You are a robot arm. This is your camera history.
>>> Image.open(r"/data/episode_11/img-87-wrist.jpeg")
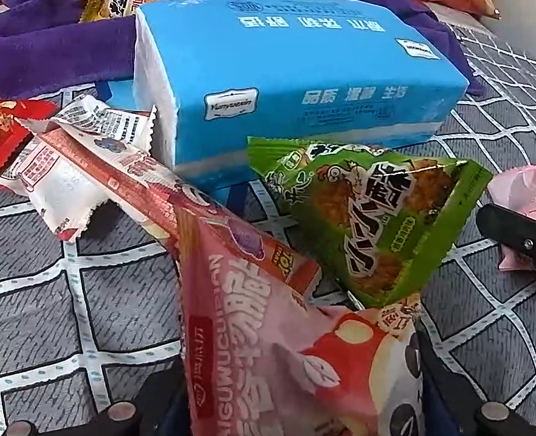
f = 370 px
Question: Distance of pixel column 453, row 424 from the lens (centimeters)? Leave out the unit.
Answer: 6.6

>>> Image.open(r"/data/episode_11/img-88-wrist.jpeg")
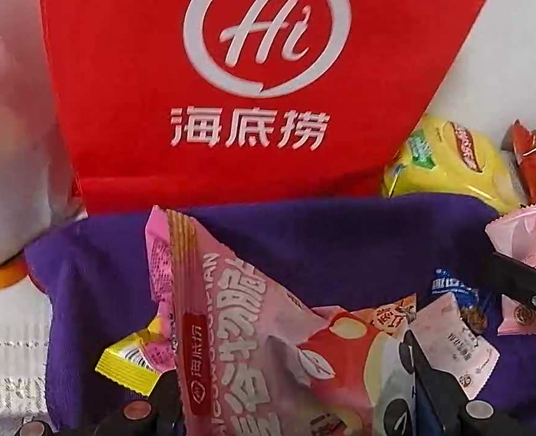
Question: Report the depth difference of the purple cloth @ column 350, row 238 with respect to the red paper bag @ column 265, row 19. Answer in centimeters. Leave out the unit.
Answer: 11.3

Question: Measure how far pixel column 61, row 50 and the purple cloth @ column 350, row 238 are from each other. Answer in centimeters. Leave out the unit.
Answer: 23.1

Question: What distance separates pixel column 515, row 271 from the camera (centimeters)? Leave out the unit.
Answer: 14.6

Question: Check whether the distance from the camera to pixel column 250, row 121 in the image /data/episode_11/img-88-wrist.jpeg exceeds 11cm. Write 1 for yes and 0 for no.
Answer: 1

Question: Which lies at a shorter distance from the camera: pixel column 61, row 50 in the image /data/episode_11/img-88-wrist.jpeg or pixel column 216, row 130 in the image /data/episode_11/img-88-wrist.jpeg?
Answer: pixel column 61, row 50 in the image /data/episode_11/img-88-wrist.jpeg

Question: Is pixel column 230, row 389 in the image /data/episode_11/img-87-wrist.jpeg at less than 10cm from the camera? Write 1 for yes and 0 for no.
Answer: 1

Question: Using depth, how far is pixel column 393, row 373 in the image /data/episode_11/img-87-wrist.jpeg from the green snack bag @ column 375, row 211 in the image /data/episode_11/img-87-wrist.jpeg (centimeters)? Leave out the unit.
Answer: 5.2

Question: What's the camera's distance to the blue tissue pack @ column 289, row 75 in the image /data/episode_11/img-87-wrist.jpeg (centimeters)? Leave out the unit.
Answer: 13.0

